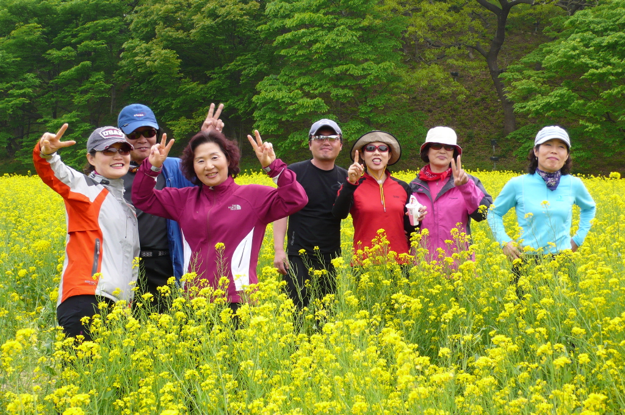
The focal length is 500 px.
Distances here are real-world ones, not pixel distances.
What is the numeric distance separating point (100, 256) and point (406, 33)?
26494 millimetres

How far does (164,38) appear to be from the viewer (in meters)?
28.0

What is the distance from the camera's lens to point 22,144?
34.1m

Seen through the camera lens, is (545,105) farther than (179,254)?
Yes

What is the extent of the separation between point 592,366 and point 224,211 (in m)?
2.39

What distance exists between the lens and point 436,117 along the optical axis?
1096 inches

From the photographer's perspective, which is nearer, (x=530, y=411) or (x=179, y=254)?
(x=530, y=411)

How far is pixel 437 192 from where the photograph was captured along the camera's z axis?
4.25m

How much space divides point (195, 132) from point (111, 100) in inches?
314

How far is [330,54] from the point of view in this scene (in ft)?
79.7

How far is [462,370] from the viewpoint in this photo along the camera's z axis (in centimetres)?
249

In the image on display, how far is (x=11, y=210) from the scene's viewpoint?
9.40m

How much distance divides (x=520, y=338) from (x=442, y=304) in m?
0.63

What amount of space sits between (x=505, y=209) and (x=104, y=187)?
312cm

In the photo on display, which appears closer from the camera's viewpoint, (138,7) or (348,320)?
(348,320)

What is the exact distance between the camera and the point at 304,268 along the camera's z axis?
4305mm

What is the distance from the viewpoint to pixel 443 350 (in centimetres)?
224

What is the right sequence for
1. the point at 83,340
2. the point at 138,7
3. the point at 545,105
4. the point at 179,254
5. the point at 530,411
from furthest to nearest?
the point at 138,7 > the point at 545,105 > the point at 179,254 > the point at 83,340 > the point at 530,411

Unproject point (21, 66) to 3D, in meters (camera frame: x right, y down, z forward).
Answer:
(-18.75, -9.07, 32.41)

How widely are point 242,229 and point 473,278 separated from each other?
1.68 meters

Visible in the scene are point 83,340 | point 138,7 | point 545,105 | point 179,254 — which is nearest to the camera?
point 83,340

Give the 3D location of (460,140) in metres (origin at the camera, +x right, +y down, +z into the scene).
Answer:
(7.67, -3.48, 26.09)

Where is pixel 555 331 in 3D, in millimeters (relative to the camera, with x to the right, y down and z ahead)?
(1426, 732, 2961)
